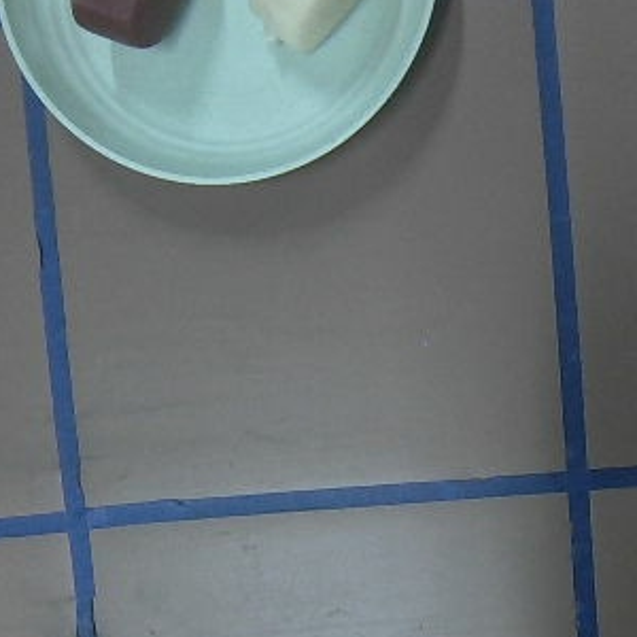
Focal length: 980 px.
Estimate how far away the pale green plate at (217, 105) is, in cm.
43.6
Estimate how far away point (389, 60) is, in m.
0.435
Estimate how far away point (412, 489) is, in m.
0.464
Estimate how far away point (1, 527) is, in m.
0.475
